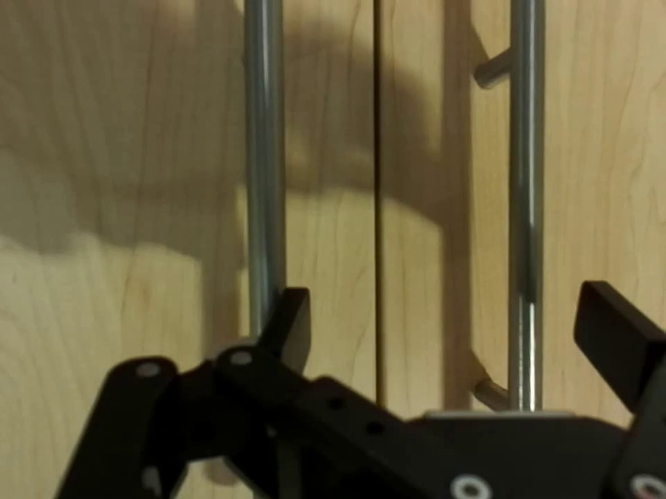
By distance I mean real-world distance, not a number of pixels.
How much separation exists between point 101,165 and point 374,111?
0.100 m

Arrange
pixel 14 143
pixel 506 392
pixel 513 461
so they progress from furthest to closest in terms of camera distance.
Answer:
pixel 506 392 > pixel 14 143 > pixel 513 461

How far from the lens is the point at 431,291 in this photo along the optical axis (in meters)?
0.201

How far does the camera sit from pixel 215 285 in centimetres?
18.2

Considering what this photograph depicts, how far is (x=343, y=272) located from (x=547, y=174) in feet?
0.316

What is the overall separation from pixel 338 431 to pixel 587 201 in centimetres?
17.9

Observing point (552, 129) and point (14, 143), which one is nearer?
point (14, 143)

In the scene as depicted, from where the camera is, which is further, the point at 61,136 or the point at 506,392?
the point at 506,392

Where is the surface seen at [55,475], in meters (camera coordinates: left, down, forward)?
(0.092, 0.076, 0.173)

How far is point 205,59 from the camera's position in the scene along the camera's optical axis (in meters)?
0.179

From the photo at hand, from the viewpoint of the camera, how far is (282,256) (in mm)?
158

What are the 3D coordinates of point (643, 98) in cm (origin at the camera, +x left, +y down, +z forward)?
(-13.7, -6.6, 22.0)

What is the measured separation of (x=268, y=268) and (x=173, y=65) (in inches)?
3.16

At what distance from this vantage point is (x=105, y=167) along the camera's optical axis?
173 mm

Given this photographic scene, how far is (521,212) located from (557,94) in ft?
0.232

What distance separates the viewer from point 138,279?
0.579 ft

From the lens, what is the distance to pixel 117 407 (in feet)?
0.316

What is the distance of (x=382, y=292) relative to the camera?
0.198 m

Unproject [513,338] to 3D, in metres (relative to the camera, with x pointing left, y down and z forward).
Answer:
(-0.063, 0.031, 0.177)

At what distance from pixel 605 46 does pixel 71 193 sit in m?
0.220

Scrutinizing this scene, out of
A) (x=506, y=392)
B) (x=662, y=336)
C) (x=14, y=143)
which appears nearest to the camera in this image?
(x=662, y=336)

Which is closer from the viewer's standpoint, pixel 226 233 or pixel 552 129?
pixel 226 233

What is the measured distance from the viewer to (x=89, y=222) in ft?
0.566
